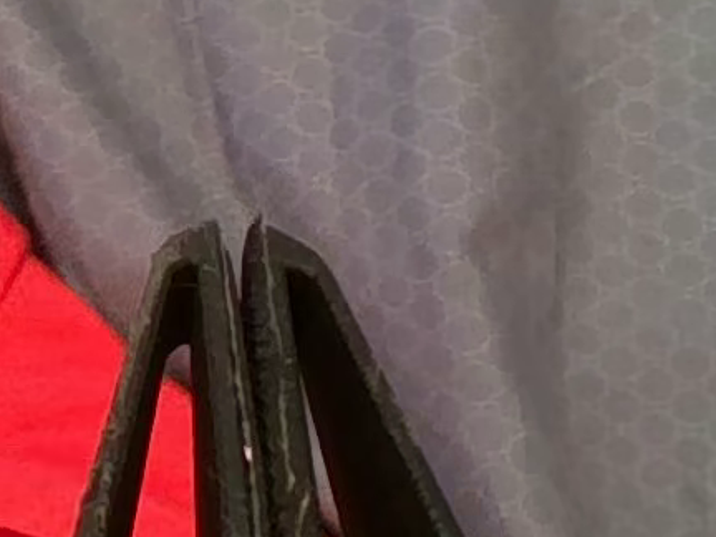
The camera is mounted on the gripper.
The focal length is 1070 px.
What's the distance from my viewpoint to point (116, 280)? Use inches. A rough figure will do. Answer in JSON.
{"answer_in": 8}
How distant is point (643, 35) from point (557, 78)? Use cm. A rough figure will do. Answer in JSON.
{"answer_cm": 2}
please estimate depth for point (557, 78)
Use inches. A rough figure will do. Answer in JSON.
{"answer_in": 8}
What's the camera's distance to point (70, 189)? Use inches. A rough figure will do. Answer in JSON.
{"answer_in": 8}
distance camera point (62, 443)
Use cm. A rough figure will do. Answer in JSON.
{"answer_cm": 19}
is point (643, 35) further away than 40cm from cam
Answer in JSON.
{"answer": false}
